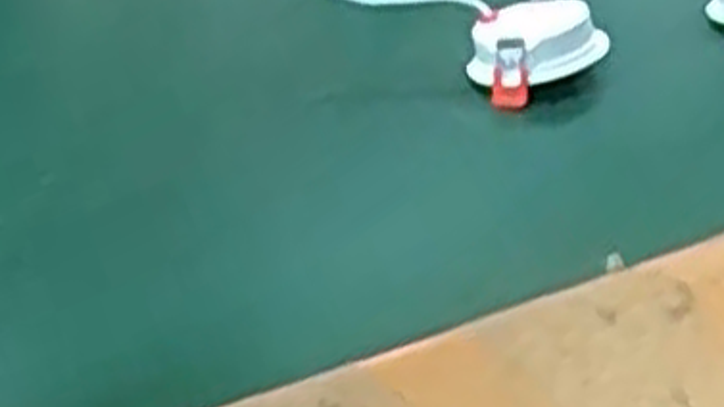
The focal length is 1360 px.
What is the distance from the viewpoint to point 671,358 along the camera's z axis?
0.463 m

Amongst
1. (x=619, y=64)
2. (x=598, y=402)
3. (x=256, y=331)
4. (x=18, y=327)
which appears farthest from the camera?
(x=619, y=64)

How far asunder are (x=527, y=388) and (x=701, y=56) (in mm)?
341

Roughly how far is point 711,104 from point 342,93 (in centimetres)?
19.5

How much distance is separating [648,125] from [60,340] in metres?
0.329

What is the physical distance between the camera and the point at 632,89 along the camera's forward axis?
2.384 feet

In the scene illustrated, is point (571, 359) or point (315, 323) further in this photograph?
point (315, 323)

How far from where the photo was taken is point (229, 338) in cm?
65.3

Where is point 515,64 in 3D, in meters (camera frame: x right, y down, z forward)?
(0.078, -0.071, 0.701)

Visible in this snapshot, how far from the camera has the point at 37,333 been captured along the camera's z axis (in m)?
0.575

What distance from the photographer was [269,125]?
78.5 centimetres

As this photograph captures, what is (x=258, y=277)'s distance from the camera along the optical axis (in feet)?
2.137

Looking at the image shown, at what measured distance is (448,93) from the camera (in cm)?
72.5

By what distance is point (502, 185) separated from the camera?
70.5 centimetres

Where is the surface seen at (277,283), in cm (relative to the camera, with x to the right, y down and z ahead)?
(-4.0, 3.8, 65.0)

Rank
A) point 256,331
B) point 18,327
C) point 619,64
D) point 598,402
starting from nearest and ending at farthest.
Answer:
point 598,402 → point 18,327 → point 256,331 → point 619,64

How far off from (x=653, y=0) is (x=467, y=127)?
5.54 inches

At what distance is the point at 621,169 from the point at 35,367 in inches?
12.74

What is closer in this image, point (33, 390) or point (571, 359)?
point (571, 359)

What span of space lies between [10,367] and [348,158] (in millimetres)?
218

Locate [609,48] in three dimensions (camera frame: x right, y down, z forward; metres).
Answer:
(0.129, -0.081, 0.722)

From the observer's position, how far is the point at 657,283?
496 millimetres

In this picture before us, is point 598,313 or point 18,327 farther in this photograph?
point 18,327
